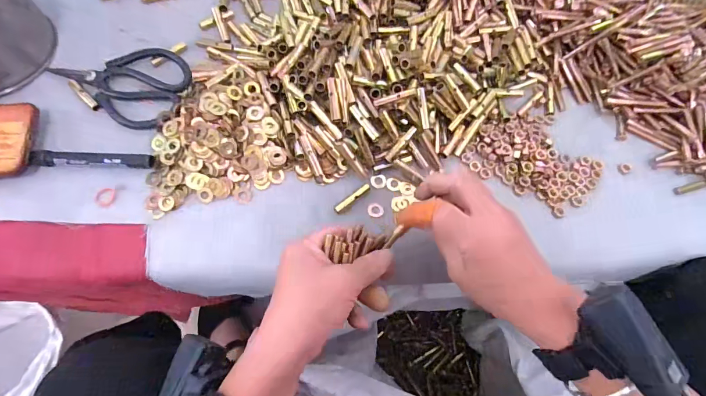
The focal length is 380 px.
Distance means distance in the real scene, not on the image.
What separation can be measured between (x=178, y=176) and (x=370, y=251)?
203 millimetres

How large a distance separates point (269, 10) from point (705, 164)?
1.687 ft

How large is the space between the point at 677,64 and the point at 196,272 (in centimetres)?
54.7

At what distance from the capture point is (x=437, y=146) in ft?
1.345

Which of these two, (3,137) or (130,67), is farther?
(130,67)

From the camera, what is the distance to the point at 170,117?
391mm

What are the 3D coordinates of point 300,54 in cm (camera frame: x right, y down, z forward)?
(-5.5, -15.0, 40.1)

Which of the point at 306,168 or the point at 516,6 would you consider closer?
the point at 306,168

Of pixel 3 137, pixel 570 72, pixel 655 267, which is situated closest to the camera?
pixel 3 137

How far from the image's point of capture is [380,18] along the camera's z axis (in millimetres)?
451

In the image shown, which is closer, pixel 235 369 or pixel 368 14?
pixel 235 369

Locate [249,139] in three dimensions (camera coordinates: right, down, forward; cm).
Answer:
(-10.3, -5.8, 38.0)

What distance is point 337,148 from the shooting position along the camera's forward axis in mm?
390

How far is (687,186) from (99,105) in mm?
620

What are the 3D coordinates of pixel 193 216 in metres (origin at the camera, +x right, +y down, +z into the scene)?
(-0.155, 0.018, 0.371)

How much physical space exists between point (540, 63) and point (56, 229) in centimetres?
54.1

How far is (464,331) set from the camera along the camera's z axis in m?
0.597

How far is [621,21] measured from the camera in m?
0.414

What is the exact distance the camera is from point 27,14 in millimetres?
391

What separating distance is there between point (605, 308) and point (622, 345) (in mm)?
24

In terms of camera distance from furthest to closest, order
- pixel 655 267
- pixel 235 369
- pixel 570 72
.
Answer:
1. pixel 570 72
2. pixel 655 267
3. pixel 235 369

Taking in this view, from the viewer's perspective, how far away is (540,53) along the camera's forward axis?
44.8 centimetres

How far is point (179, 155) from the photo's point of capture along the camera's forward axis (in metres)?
0.379
